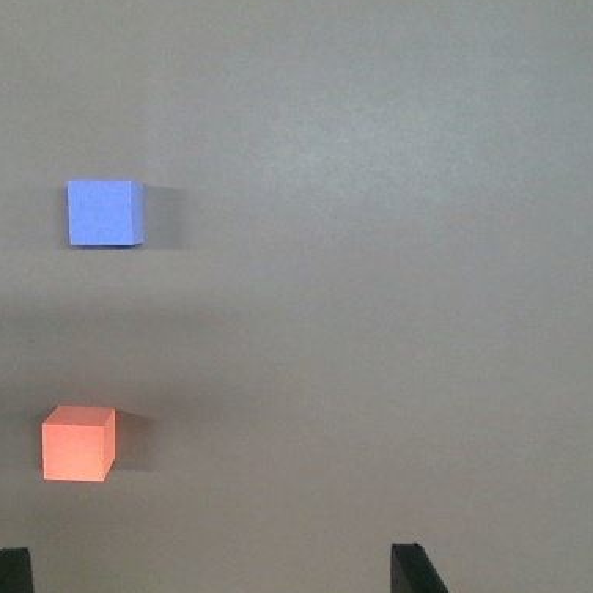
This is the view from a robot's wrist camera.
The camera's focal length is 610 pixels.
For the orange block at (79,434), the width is 70 mm.
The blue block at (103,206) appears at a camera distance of 567 mm.
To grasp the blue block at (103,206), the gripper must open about 68 mm.
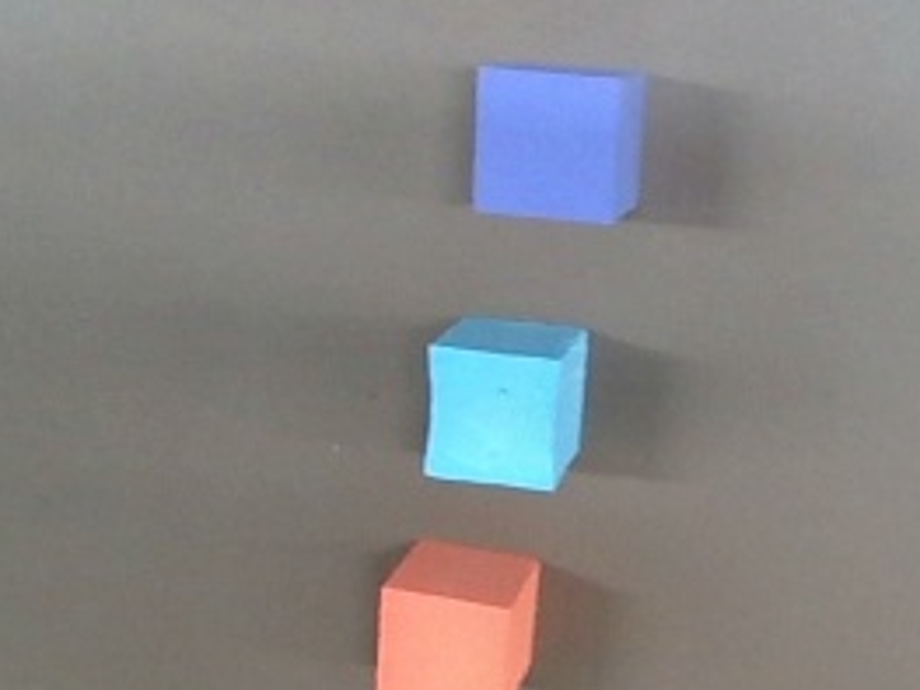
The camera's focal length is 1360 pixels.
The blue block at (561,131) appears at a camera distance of 555 mm.
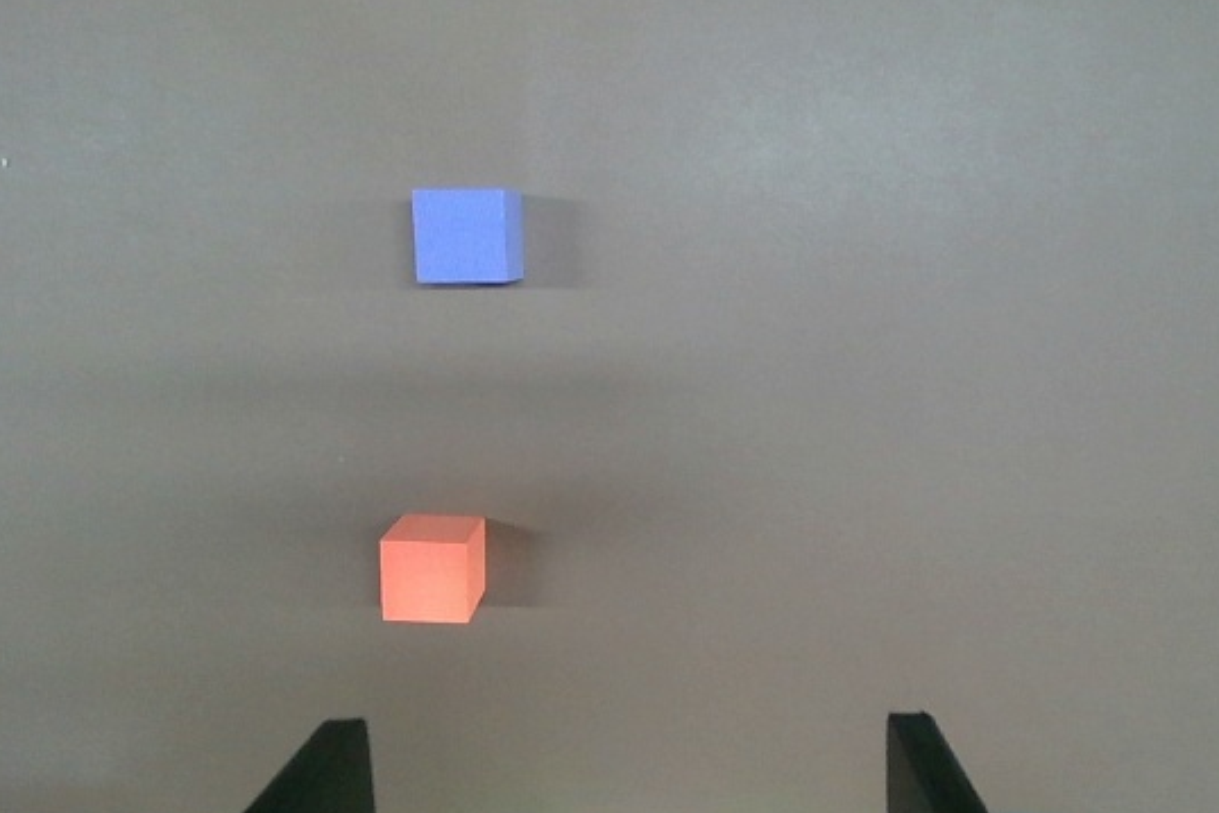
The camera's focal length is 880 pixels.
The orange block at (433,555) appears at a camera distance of 611 mm.
